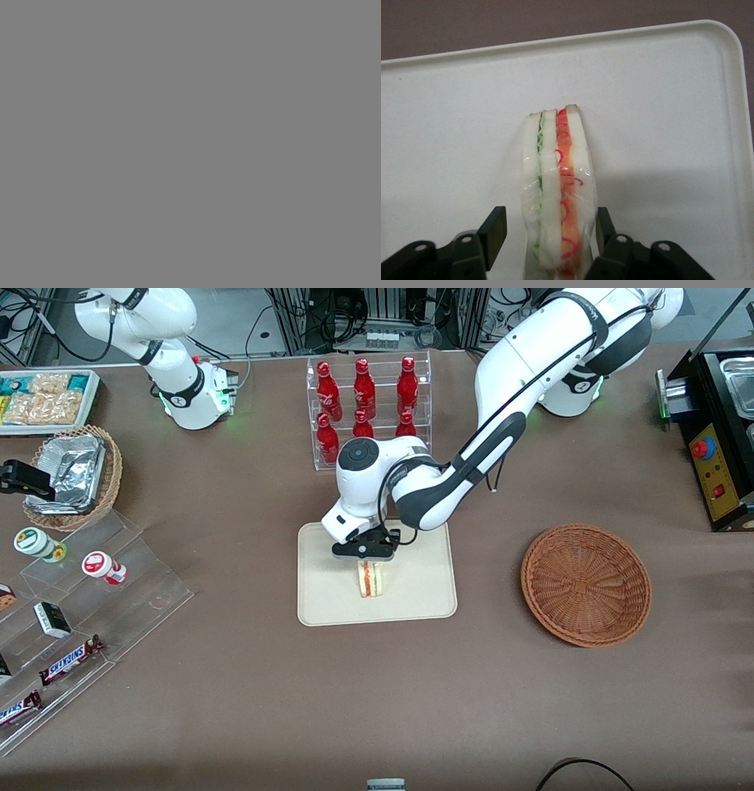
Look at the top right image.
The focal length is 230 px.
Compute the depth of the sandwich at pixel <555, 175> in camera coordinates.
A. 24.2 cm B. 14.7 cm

B

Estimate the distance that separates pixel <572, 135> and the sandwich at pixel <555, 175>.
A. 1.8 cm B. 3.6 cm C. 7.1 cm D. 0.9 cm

B

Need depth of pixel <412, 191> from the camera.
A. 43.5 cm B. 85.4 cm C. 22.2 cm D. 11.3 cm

C

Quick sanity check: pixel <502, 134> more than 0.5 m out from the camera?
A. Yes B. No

B

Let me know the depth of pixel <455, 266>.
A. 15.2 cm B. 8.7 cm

B

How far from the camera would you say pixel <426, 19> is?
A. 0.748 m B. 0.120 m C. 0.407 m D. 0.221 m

D

